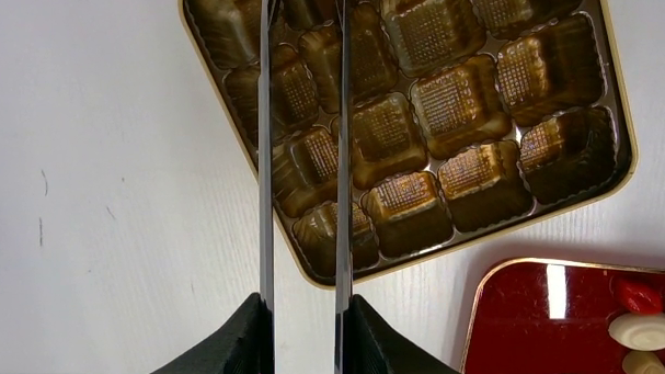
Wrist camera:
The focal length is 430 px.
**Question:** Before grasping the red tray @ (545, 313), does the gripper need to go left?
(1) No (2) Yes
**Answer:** (1) No

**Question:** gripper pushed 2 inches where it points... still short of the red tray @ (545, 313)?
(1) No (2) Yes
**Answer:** (2) Yes

